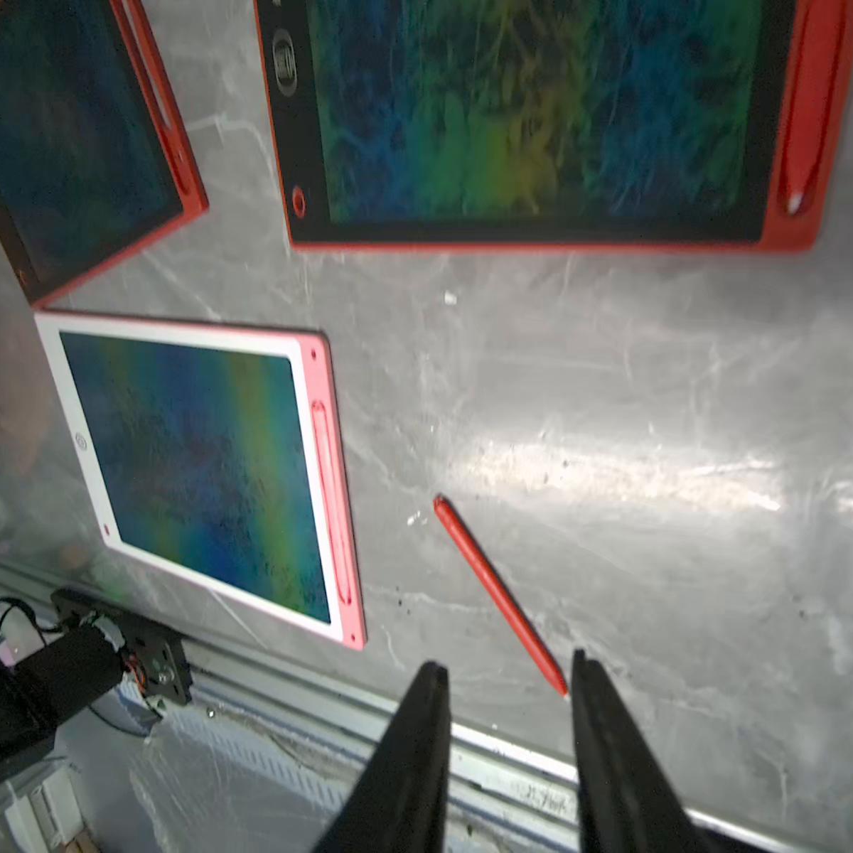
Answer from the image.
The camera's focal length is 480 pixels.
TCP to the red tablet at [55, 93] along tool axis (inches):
11
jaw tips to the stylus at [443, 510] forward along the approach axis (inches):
5
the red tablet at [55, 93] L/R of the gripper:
left
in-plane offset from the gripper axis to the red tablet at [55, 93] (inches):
10 left, 5 up
